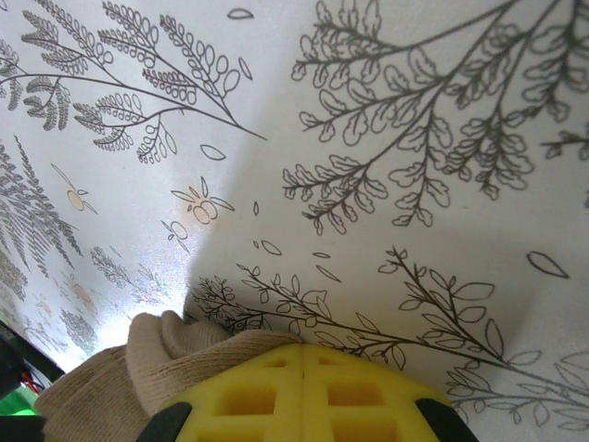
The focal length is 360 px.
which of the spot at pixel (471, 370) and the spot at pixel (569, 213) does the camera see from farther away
The spot at pixel (471, 370)
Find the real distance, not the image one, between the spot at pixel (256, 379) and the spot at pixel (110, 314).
Approximately 12.0 centimeters
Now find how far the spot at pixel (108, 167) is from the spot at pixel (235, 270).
Approximately 4.6 centimeters
